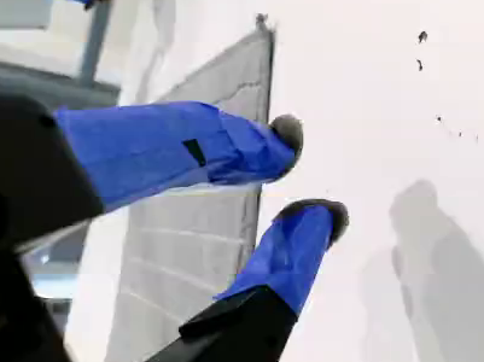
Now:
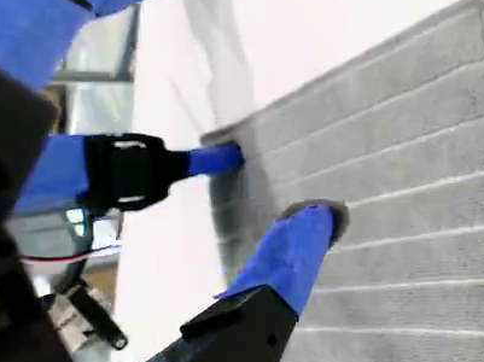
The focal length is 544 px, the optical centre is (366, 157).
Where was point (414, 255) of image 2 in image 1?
[184, 225]
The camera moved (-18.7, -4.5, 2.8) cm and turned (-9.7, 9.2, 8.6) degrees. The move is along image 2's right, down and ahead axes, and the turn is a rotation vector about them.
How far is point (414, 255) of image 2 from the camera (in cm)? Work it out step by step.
In image 1: (184, 225)
Lens distortion: small
With the camera's turn undone = (184, 225) rotated by (9.7, -9.2, -8.6) degrees = (90, 169)
Disparity in x = 90 − 414 = -324 px
Pixels from centre = 90 − 366 = -276 px
Depth = (focal length × move right − pixels from centre × move ahead) ÷ disparity = (544 × (-18.7) − (-276) × 2.8) ÷ (-324) = (-10172.8 − (-772.8)) ÷ (-324) = -9400 ÷ (-324) = 29.0 cm
